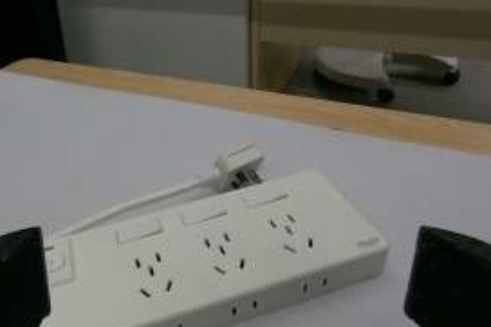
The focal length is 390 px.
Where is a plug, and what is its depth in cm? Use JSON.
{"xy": [237, 163], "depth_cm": 29.0}
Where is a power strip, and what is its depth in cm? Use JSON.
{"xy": [168, 273], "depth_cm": 22.6}
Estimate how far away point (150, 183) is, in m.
0.334
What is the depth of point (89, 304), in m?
0.214
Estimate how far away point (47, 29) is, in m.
1.589
